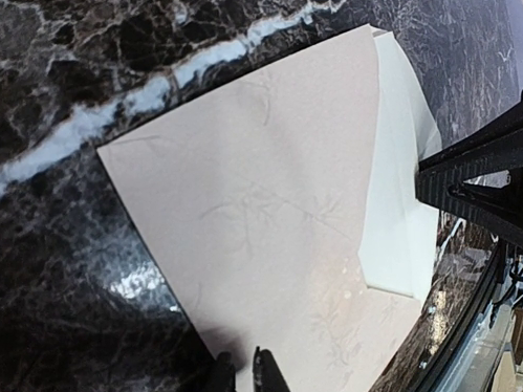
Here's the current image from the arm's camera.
In the end effector's own frame, reaching the cream envelope seen at <251, 199> takes a move of 0.1 cm to the right, 4.2 cm up and 2.2 cm forward.
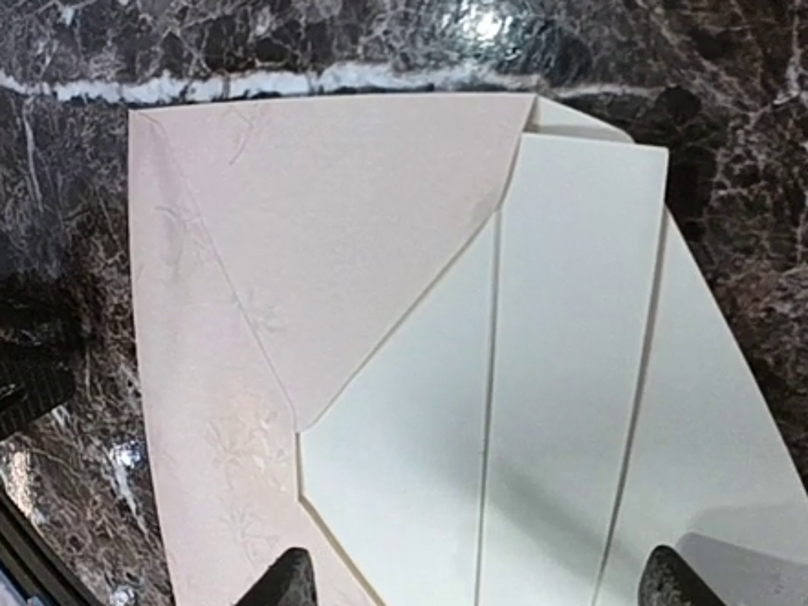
In the end effector's own frame, reaching the cream envelope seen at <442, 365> takes a move of 0.7 cm to the left, 1.8 cm up and 3.6 cm forward.
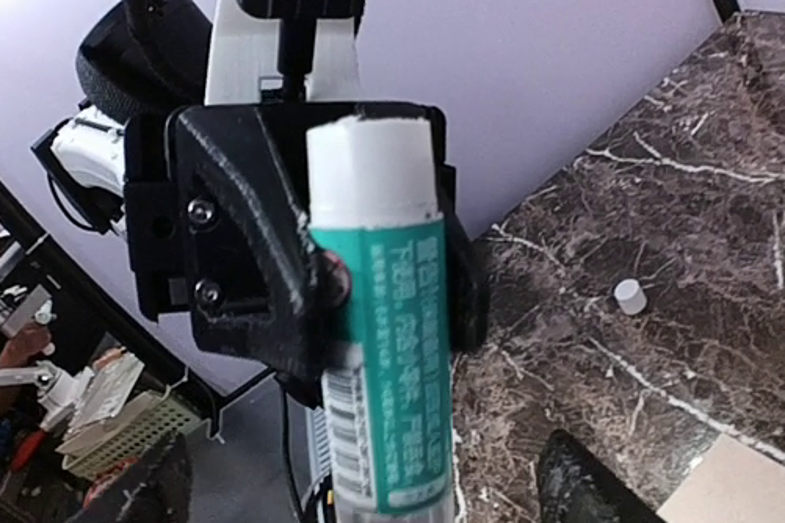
In the end effector's own frame, reaching the teal-and-white glue stick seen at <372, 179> takes a move of 0.1 cm to the right, 5.3 cm up and 1.3 cm forward.
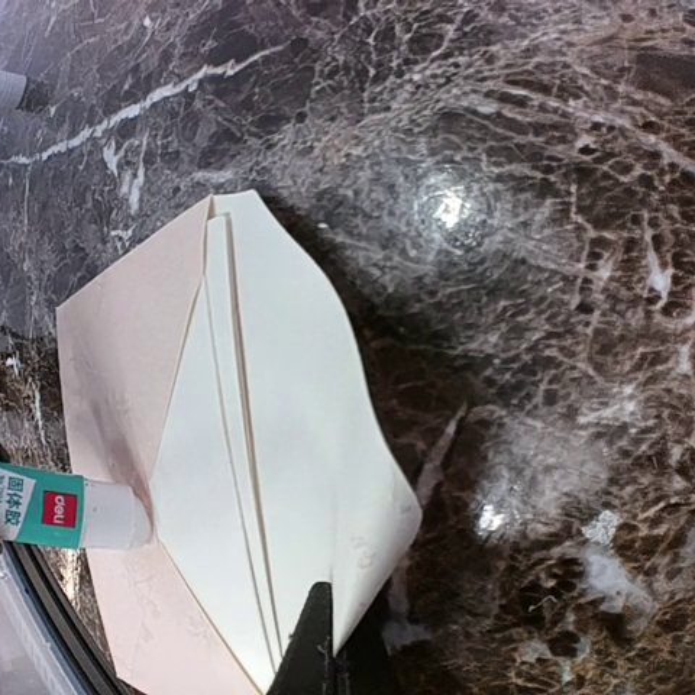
In the end effector's own frame, reaching the envelope seen at <213, 384> takes a move of 3.0 cm to the left, 2.9 cm up and 4.0 cm forward.
